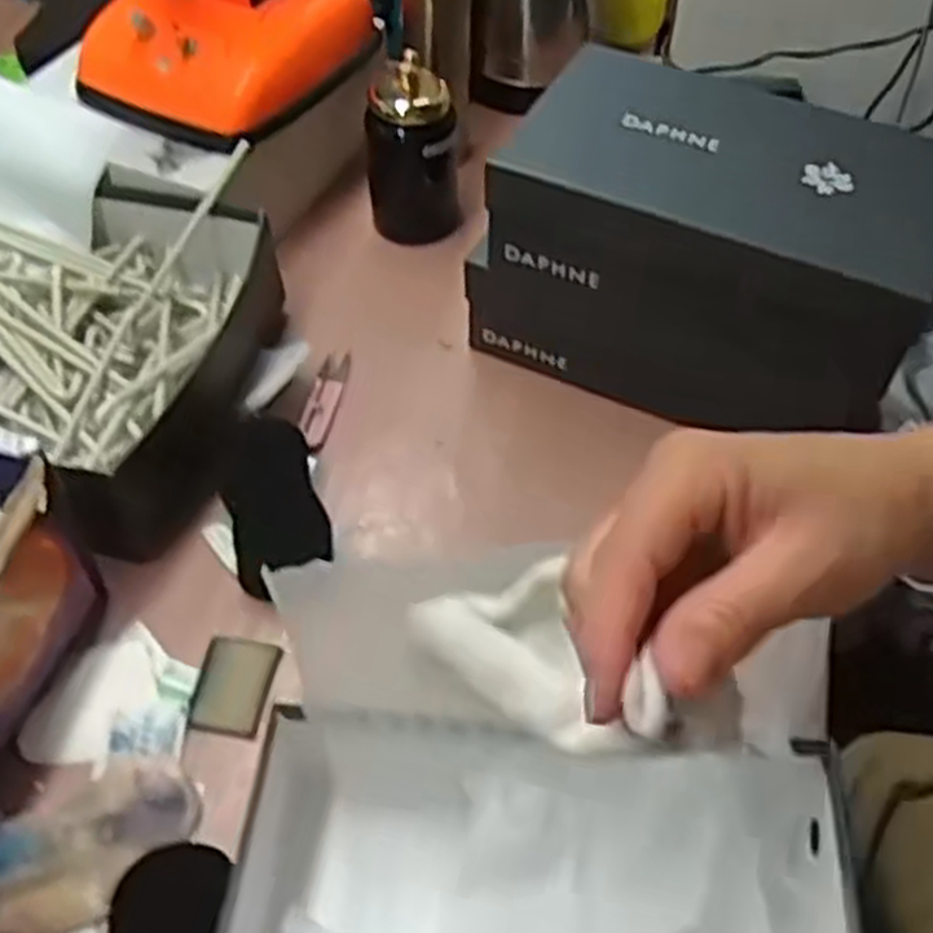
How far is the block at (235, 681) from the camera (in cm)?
61.4
